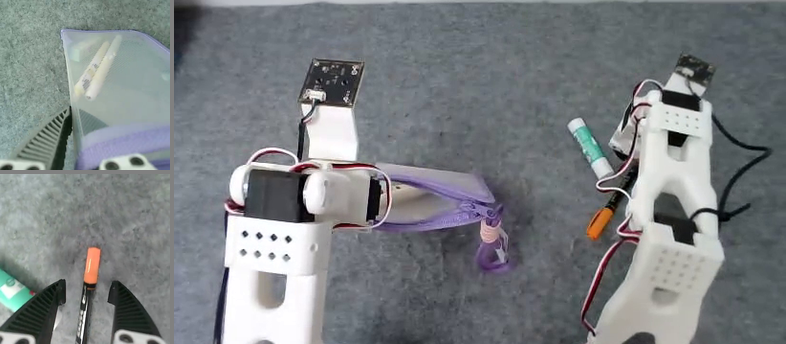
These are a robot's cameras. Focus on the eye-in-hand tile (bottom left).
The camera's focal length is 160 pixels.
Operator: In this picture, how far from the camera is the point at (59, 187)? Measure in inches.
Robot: approx. 4.7 inches
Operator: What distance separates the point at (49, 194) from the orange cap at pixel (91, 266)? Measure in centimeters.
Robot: approx. 6.3 centimeters
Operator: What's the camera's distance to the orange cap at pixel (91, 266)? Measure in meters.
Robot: approx. 0.122 meters
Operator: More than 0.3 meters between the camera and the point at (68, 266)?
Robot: no
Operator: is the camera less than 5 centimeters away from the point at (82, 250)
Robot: no
